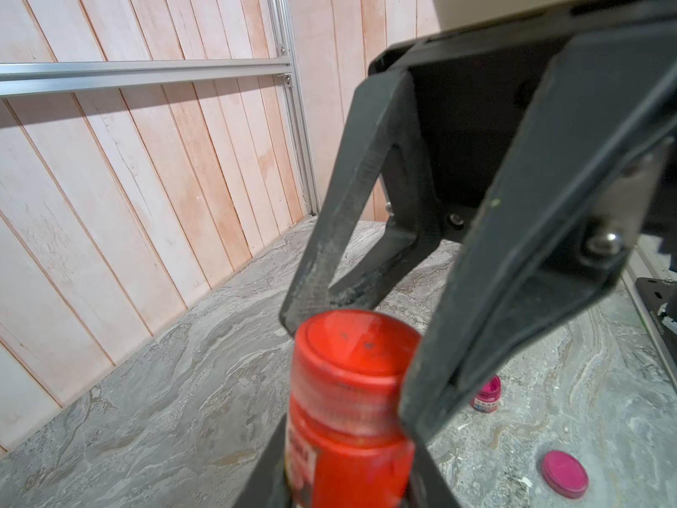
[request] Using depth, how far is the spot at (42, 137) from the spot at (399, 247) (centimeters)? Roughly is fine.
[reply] 50
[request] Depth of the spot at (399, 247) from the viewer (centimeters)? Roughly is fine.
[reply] 11
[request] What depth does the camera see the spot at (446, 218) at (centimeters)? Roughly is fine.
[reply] 11
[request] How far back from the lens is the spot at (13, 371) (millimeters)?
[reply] 367
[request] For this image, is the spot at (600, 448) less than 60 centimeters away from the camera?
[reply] Yes.
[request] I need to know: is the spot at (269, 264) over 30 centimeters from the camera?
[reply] Yes.
